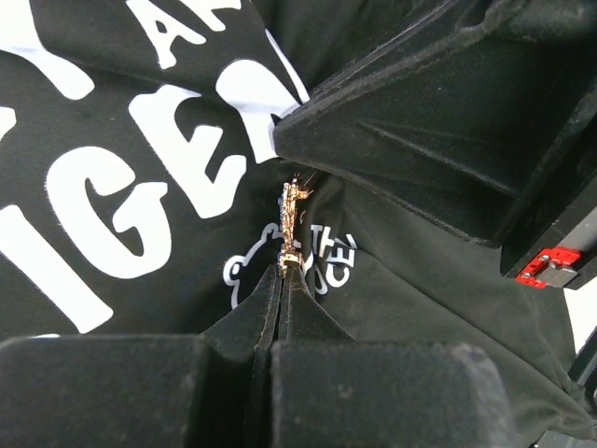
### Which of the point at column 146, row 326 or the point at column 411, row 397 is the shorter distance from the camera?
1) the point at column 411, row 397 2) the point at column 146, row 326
1)

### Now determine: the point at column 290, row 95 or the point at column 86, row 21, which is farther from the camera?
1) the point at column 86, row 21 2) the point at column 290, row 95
2)

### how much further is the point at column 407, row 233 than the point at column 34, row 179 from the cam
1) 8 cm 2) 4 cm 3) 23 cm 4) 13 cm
1)

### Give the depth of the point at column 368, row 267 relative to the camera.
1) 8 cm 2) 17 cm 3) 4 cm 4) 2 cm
2)

